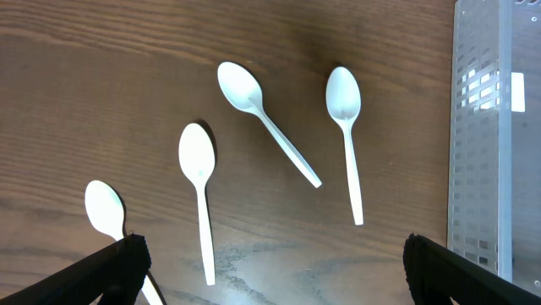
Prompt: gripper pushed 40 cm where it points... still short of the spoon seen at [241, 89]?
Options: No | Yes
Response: No

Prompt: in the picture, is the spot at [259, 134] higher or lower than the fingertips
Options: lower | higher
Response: higher

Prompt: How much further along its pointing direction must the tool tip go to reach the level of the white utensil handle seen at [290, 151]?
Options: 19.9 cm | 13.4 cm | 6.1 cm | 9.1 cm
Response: 19.9 cm

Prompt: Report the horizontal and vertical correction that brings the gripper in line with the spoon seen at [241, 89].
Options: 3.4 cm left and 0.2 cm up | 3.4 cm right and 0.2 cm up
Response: 3.4 cm left and 0.2 cm up

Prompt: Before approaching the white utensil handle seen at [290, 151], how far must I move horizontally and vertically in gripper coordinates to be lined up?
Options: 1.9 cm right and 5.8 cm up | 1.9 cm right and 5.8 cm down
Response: 1.9 cm right and 5.8 cm down

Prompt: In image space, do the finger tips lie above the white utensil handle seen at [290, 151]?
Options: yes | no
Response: no

